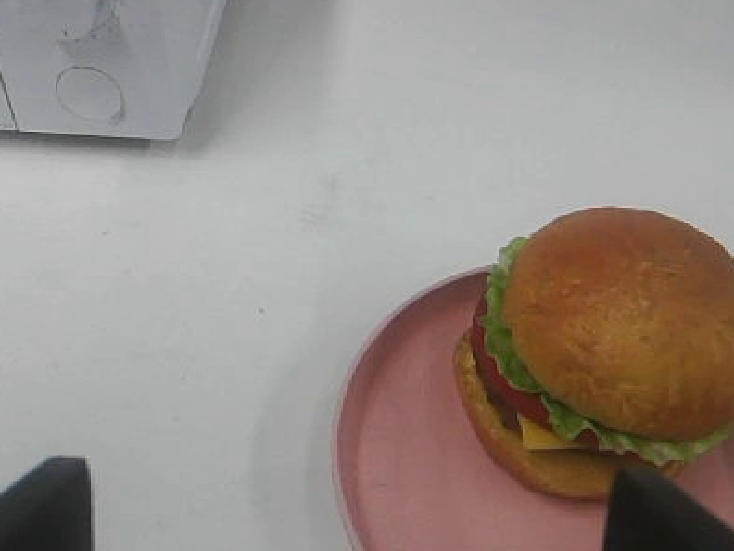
### camera distance: the spot at pixel [241, 245] less than the pink plate at [453, 527]?
No.

### Which is further off, the spot at pixel [553, 47] or the spot at pixel [290, 373]?
The spot at pixel [553, 47] is more distant.

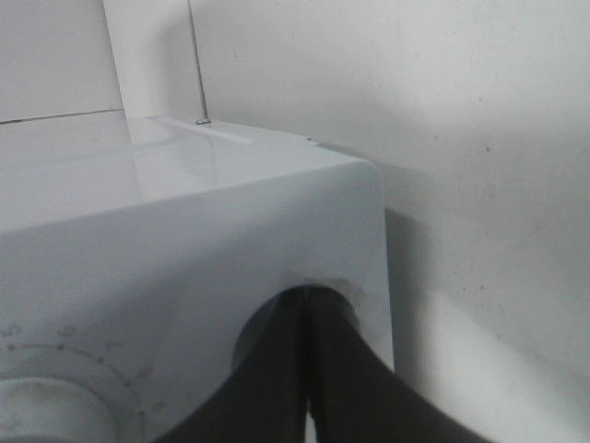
### camera distance: the spot at pixel [463, 250] less than the spot at pixel [413, 368]?
Yes.

### Which is further off, the spot at pixel [572, 253] or the spot at pixel [271, 165]?
The spot at pixel [271, 165] is more distant.

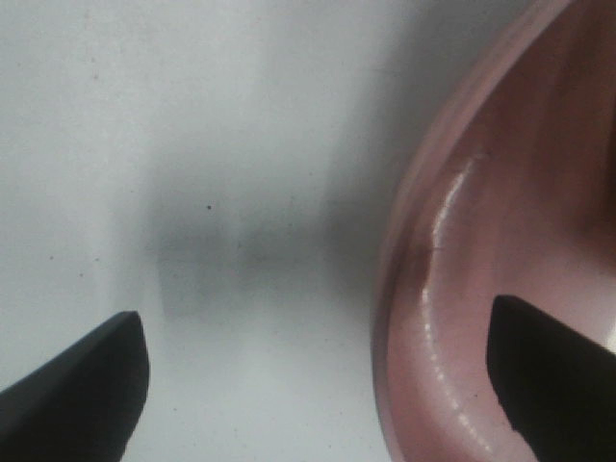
### camera distance: the spot at pixel [35, 38] less than the spot at pixel [515, 226]?
Yes.

